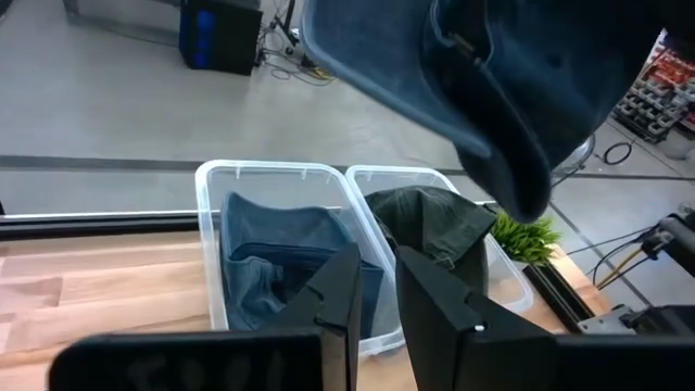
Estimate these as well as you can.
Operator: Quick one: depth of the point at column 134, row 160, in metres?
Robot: About 1.58 m
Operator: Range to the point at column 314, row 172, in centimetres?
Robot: About 47 cm
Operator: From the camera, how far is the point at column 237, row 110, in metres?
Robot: About 2.13 m
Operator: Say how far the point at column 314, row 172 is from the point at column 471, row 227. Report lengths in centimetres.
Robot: About 23 cm
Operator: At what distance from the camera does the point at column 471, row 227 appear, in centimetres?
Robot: About 49 cm
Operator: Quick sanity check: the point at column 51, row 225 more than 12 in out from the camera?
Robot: Yes
